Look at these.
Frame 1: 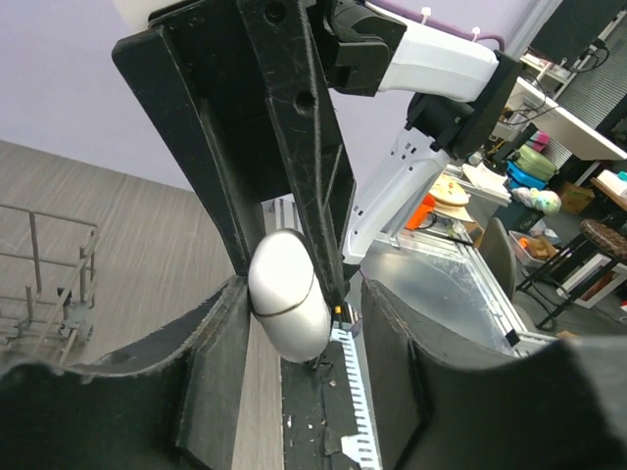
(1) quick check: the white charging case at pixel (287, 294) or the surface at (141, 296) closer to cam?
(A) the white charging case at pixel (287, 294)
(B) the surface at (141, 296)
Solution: A
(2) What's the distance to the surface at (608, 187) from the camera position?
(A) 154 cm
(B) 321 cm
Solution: B
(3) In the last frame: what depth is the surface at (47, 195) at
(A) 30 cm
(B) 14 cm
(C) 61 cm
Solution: C
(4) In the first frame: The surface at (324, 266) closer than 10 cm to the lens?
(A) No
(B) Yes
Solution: A
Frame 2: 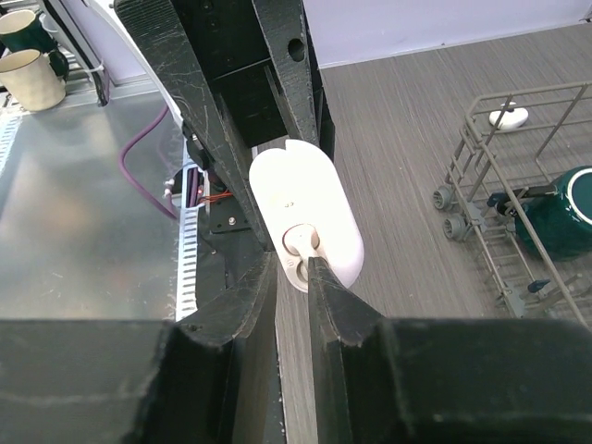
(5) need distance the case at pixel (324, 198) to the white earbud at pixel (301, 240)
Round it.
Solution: 2 cm
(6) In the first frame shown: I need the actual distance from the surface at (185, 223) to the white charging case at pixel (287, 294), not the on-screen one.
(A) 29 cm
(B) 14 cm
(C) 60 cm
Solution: C
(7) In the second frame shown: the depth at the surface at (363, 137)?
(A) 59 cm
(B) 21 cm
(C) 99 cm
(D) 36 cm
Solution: A
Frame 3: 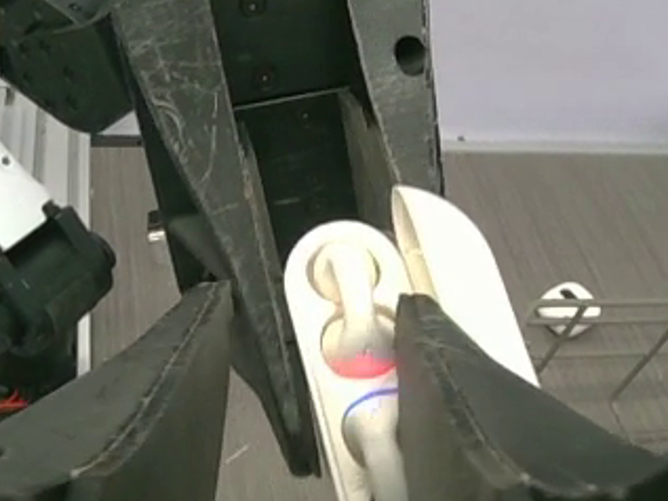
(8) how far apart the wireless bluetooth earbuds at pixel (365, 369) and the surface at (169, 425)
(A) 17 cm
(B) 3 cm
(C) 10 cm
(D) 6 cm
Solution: D
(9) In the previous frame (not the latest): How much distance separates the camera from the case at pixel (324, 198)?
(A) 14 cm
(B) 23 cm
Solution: A
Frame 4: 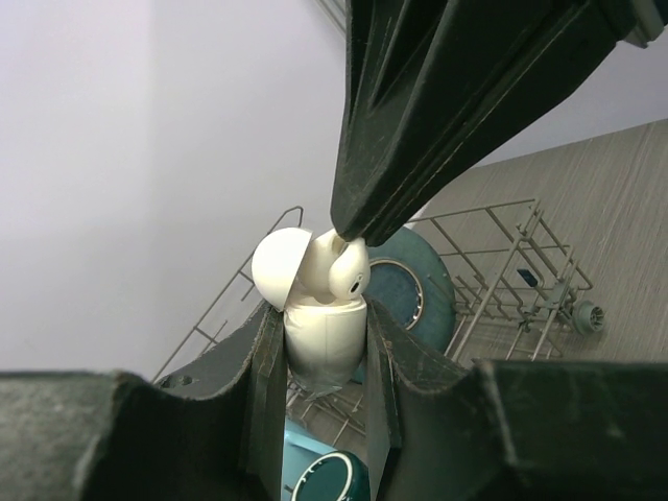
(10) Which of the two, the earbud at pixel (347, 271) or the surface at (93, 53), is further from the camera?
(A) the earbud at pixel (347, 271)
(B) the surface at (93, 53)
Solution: B
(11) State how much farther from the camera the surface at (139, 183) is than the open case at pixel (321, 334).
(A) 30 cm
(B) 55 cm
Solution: B
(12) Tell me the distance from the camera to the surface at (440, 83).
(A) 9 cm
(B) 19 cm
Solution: A
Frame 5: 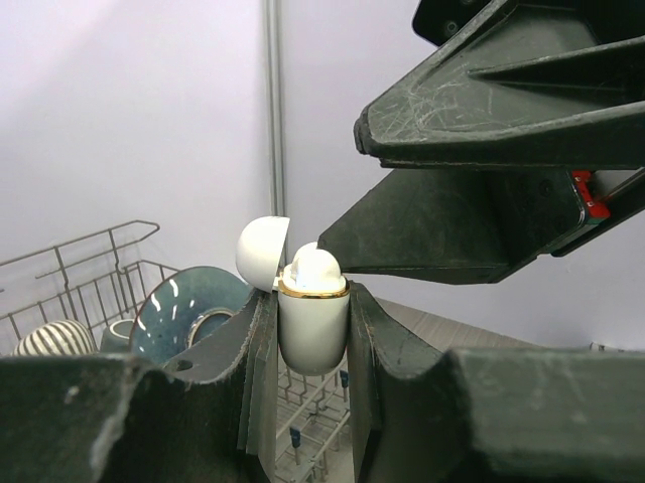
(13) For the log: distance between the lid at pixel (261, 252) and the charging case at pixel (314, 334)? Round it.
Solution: 3 cm
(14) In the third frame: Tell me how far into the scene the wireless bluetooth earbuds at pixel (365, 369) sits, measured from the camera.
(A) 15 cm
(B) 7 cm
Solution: A
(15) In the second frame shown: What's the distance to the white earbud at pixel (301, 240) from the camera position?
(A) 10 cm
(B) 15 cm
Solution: B
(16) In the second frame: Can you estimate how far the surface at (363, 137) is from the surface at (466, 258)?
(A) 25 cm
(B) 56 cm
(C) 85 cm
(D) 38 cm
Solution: A
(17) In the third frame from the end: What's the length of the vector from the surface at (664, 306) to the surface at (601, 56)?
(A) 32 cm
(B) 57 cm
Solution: A
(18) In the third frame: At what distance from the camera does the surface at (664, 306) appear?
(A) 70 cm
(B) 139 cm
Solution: A
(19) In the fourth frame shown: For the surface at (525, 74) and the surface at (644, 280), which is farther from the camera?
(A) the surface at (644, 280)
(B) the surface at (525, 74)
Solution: A
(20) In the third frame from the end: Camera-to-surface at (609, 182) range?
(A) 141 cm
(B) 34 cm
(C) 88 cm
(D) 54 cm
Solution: C
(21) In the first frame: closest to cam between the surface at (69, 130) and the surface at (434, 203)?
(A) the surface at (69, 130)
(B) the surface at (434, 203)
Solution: A
